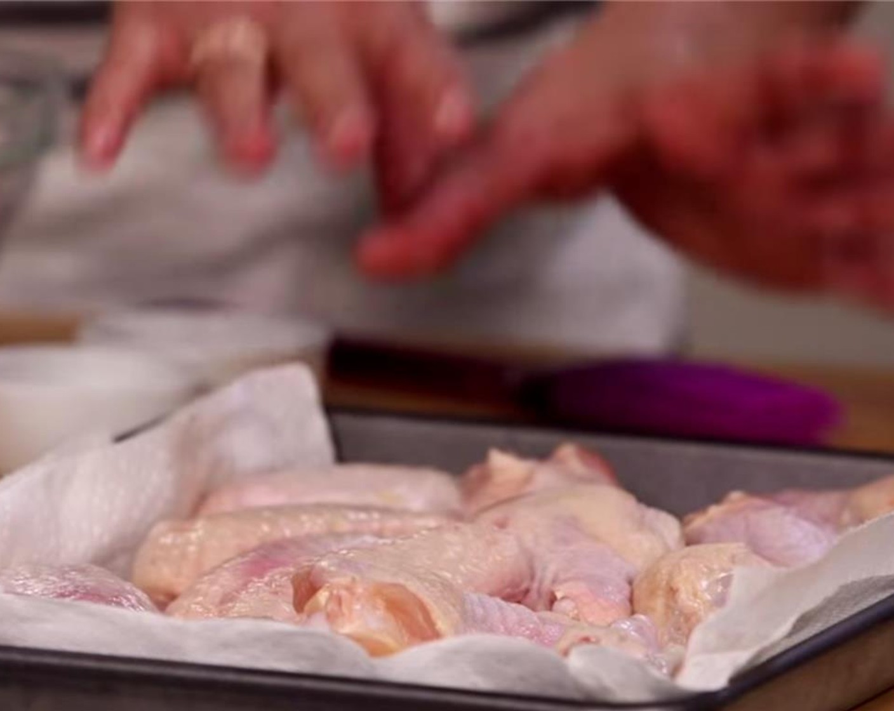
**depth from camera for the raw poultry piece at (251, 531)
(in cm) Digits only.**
83.6

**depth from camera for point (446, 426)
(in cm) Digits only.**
94.5

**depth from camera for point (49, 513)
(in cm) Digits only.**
83.4

